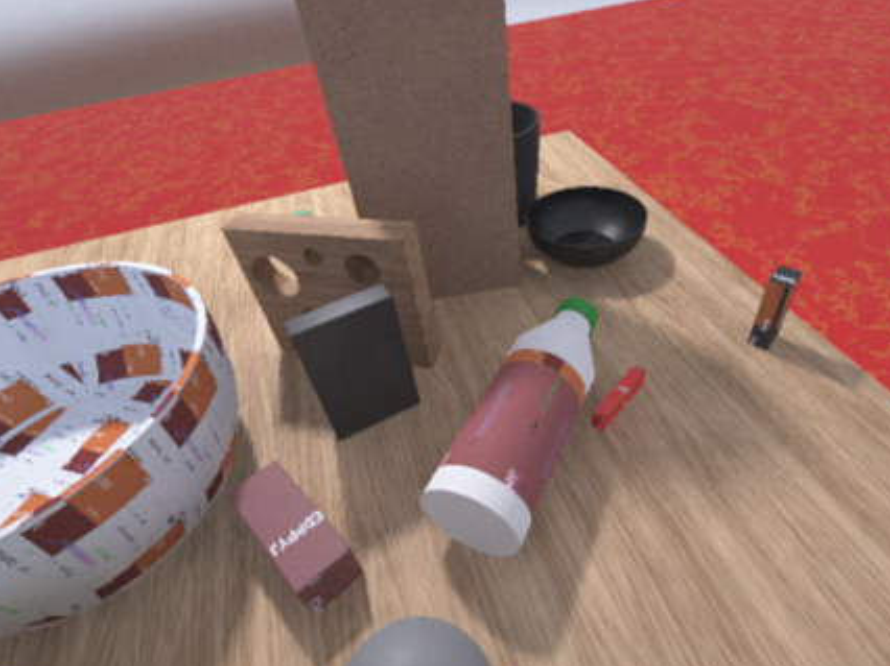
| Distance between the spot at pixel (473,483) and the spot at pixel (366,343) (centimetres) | 11 |
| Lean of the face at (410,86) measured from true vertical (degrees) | 0 |
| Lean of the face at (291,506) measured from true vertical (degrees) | 90 |
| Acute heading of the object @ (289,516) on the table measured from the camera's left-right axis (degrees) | 49 |
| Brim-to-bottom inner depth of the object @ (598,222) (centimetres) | 3 |
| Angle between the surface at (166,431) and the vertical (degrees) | 1 |
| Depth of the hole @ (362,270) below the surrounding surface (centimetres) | 2 |
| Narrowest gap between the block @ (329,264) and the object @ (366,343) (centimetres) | 2 |
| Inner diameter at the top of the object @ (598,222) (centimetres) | 10 |
